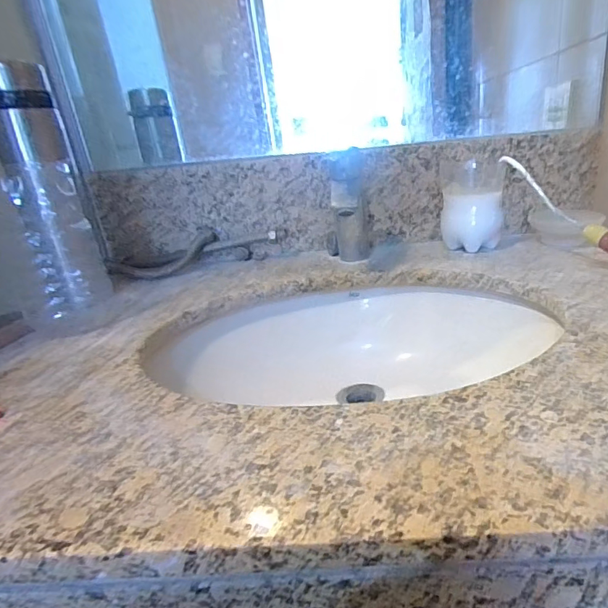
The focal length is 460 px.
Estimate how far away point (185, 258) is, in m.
0.715
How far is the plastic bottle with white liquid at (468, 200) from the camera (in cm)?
70.5
